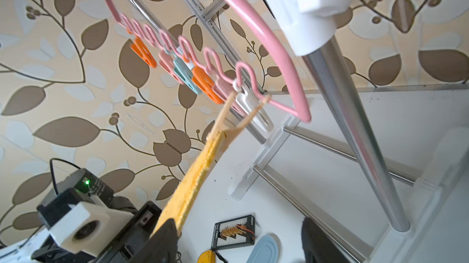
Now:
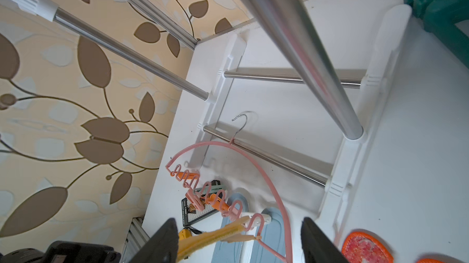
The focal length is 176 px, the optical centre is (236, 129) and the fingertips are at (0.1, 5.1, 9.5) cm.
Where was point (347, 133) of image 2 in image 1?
[393, 223]
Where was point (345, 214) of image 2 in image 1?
out of view
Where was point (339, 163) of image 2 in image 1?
[380, 249]
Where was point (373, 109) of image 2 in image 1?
[423, 210]
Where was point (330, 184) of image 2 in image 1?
out of view
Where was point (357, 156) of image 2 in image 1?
[401, 249]
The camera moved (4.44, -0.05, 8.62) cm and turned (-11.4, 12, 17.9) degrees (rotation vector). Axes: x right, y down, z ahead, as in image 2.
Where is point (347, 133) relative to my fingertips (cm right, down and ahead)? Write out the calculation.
In image 1: (393, 223)
Lens distortion: small
With the camera's turn undone = (393, 223) rotated by (11.4, -12, -17.9) degrees = (343, 136)
Parallax in x = 343 - 347 = -4 px, too small to triangulate
Estimated depth: about 22.6 cm
Right of the camera = (x - centre x) * depth / focal length = (347 - 236) * 22.6 / 176 = 14.3 cm
Down from the camera = (y - centre y) * depth / focal length = (133 - 129) * 22.6 / 176 = 0.5 cm
Offset = (right, down, depth) - fingertips = (14.3, 0.5, 22.6) - (0.1, 5.1, 9.5) = (14.2, -4.6, 13.1) cm
Between the fingers? no
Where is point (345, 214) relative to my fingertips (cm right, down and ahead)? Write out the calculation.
In image 1: out of view, so can't triangulate
Estimated depth: about 25.3 cm
Right of the camera: about 15.7 cm
Down from the camera: about 11.5 cm
Offset = (right, down, depth) - fingertips = (15.7, 11.5, 25.3) - (0.1, 5.1, 9.5) = (15.6, 6.4, 15.8) cm
Between the fingers? no
